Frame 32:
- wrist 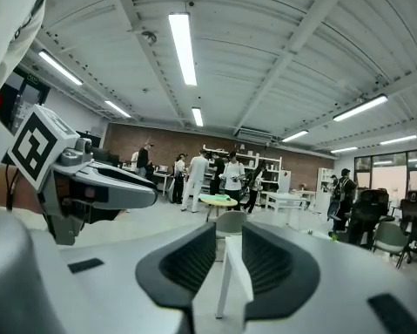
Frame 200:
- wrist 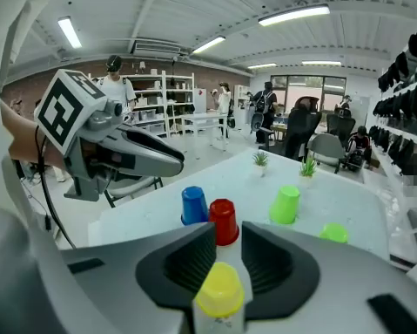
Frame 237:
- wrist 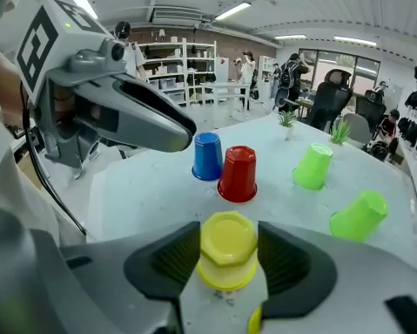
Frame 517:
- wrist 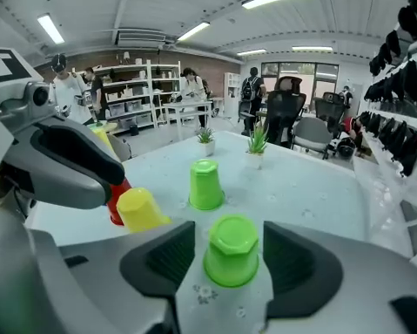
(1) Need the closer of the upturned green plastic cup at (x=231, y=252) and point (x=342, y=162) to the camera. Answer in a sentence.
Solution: Of the upturned green plastic cup at (x=231, y=252) and point (x=342, y=162), the one in front from the camera's view is the upturned green plastic cup at (x=231, y=252).
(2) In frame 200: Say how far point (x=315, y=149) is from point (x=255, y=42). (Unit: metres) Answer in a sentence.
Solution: The real-world distance between point (x=315, y=149) and point (x=255, y=42) is approximately 3.56 m.
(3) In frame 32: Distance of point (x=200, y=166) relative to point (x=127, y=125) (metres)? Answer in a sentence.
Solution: distance from point (x=127, y=125) to point (x=200, y=166) is roughly 4.08 m
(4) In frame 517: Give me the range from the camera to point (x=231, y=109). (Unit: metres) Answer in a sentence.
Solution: The distance from the camera to point (x=231, y=109) is 5.38 m.
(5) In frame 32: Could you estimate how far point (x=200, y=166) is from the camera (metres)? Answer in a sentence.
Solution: Point (x=200, y=166) has a depth from the camera of 3.20 m.
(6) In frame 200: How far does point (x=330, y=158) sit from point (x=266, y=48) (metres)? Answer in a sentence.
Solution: The direct distance between point (x=266, y=48) and point (x=330, y=158) works out to 3.96 m.
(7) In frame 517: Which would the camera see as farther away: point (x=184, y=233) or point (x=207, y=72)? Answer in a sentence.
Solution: Out of point (x=184, y=233) and point (x=207, y=72), the one further from the camera is point (x=207, y=72).
